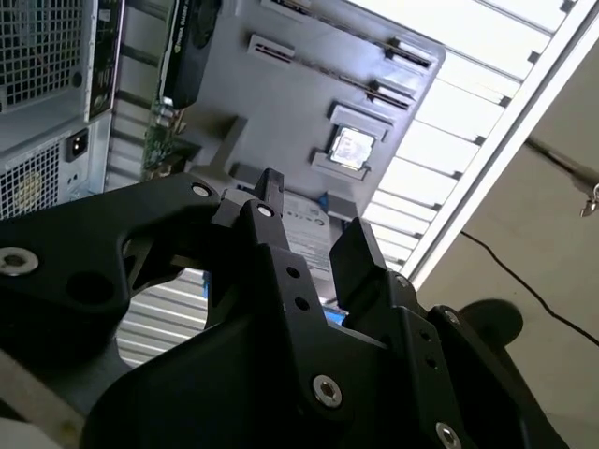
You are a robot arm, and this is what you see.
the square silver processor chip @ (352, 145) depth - 0.341 meters
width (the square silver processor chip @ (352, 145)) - 0.035 meters
